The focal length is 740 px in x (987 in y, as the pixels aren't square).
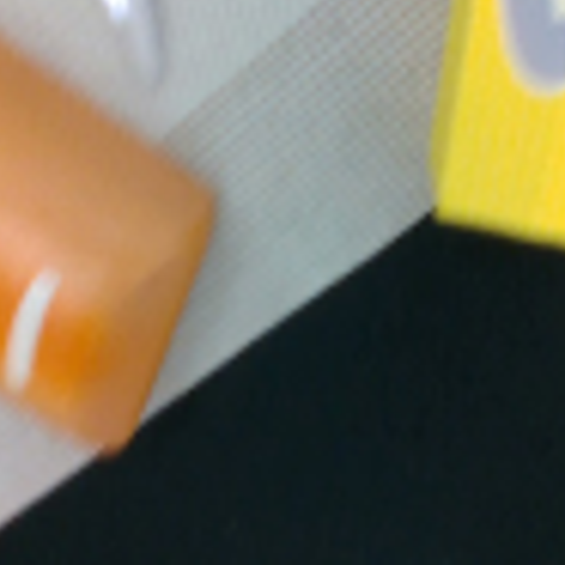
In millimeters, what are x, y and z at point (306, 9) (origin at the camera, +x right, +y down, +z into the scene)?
(5, -41, 148)

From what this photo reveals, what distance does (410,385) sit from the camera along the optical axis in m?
0.176

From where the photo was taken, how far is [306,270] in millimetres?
167

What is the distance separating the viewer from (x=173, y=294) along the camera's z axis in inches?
6.07

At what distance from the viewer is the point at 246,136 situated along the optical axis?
0.514 feet

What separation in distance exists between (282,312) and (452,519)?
6.2 centimetres

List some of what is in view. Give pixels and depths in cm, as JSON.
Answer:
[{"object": "loaf", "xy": [63, 276], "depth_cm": 14.6}, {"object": "packet", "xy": [561, 63], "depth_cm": 13.1}]

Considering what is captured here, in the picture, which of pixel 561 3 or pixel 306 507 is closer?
pixel 561 3

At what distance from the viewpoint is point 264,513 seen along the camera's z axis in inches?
7.40

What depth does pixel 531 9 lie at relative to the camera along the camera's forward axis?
0.129 metres

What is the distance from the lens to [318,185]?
0.525ft

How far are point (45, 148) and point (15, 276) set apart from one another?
2.0cm

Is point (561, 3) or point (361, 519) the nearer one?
point (561, 3)

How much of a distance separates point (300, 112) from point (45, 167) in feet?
0.170

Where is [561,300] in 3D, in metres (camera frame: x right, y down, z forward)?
(0.064, 0.003, 0.169)

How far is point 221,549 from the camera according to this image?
0.192 m

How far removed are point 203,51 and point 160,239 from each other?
0.030 metres
